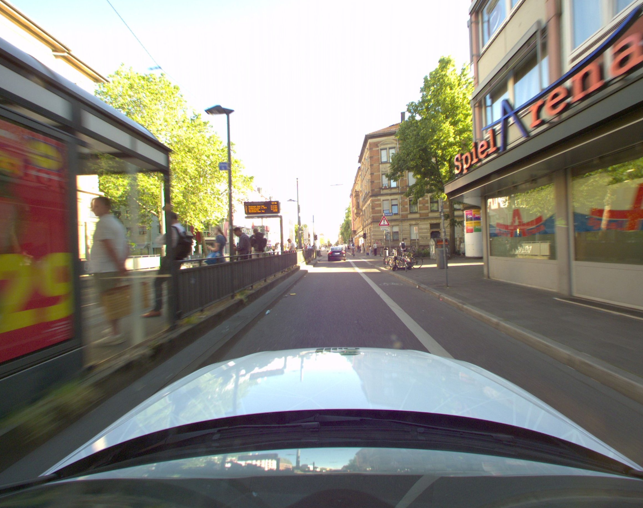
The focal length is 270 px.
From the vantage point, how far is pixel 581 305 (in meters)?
5.18

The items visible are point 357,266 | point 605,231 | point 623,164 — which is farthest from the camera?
point 357,266

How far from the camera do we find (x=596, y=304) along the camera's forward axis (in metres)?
5.11

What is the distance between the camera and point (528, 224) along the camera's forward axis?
7.32 meters

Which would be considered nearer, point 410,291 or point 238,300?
point 238,300

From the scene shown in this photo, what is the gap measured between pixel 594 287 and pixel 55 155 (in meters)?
8.76

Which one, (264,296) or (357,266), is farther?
(357,266)

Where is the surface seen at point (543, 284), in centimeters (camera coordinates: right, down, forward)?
(586, 80, 686)

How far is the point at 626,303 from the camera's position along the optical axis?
4.86 m

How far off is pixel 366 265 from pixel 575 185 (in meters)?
15.7

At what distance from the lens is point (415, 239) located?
120ft

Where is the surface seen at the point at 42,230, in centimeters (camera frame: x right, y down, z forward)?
(-223, -19, 226)

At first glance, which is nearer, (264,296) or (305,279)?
(264,296)

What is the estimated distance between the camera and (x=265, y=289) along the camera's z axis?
8407 mm

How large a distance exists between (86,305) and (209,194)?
35971mm

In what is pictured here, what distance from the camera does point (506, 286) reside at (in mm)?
7717

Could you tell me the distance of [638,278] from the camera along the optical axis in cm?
462

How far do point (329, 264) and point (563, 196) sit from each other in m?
17.5

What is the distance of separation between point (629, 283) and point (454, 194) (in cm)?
562

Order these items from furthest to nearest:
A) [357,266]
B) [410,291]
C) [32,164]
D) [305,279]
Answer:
[357,266]
[305,279]
[410,291]
[32,164]

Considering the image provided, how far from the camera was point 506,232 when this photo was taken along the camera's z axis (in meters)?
8.27

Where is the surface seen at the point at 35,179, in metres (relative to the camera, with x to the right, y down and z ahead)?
(-2.24, -0.58, 2.21)

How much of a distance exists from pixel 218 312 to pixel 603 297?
766cm
